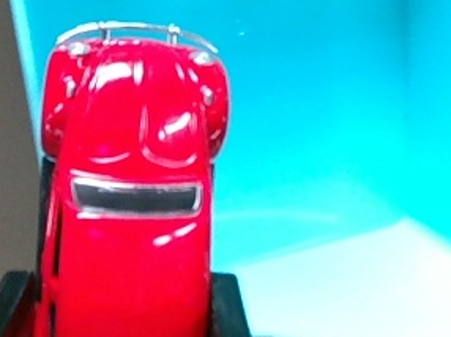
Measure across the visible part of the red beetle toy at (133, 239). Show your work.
Actual span ≈ 3.8 cm
Edges: (41, 235), (210, 243)
Span in pixels = √((210 - 41)² + (243 - 235)²) = 169 px
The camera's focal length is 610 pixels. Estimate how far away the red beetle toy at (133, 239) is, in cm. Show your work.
Depth = focal length × actual span / span in pixels = 610 × 3.8 / 169 = 13.7 cm
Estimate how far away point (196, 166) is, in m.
0.137
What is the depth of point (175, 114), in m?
0.139
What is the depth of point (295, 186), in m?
0.369
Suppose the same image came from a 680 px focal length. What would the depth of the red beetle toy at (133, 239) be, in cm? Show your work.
Depth = focal length × actual span / span in pixels = 680 × 3.8 / 169 = 15.3 cm
